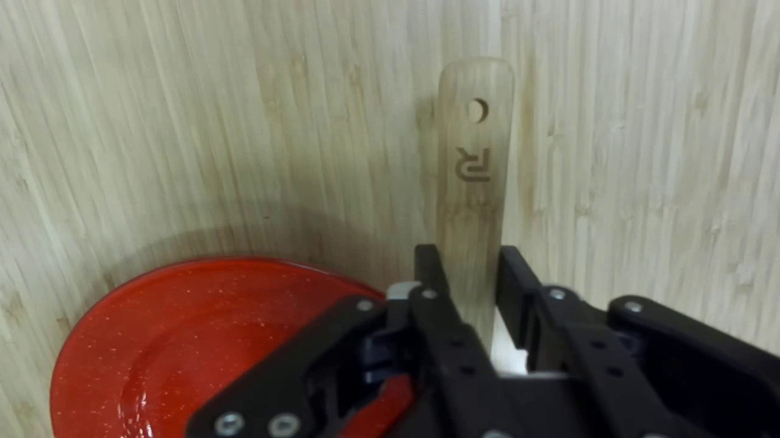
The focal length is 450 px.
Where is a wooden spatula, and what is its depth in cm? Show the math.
Location: (475, 105)
Edges: (436, 198), (503, 204)
Size in the image = √((503 - 436)² + (204 - 198)²) = 67 px
Actual size ≈ 2.3 cm
Depth = focal length × actual size / size in the image = 450 × 2.3 / 67 = 15.4 cm
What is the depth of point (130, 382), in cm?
26.2
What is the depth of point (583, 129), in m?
0.204
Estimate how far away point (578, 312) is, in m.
0.118
